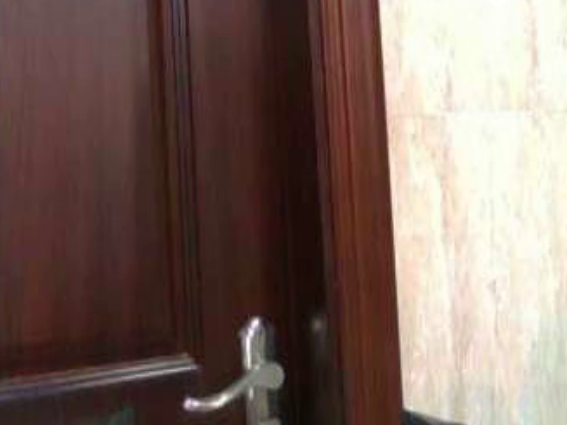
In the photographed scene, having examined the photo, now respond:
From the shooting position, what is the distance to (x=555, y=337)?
72.4cm

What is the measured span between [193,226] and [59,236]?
152mm

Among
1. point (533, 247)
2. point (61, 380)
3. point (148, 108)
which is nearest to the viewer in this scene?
point (61, 380)

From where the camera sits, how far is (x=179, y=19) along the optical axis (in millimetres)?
677

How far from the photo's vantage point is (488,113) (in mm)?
712

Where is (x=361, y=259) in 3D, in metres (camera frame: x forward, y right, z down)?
(0.611, 0.084, 0.037)

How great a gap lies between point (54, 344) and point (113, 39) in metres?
0.27

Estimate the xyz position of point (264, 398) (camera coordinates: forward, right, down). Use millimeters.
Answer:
(651, -21, 161)

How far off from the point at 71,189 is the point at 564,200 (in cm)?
60.9

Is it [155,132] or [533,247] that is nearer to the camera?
[155,132]

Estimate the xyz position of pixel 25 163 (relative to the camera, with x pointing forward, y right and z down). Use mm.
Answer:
(603, -283, -41)

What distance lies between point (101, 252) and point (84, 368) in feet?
0.33

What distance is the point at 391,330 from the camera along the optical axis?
2.011 ft

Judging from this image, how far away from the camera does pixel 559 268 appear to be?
73.4cm

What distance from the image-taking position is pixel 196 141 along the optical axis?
0.68m

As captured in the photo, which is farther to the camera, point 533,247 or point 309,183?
point 533,247

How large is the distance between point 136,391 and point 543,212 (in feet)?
1.73

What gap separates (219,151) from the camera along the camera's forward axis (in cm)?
68.4

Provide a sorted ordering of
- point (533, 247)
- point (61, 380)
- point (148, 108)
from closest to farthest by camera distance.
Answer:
point (61, 380) < point (148, 108) < point (533, 247)

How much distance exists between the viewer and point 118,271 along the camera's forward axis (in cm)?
63.2

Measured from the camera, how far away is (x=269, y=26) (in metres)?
0.71

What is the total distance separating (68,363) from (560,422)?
596 millimetres

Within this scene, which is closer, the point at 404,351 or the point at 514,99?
the point at 404,351
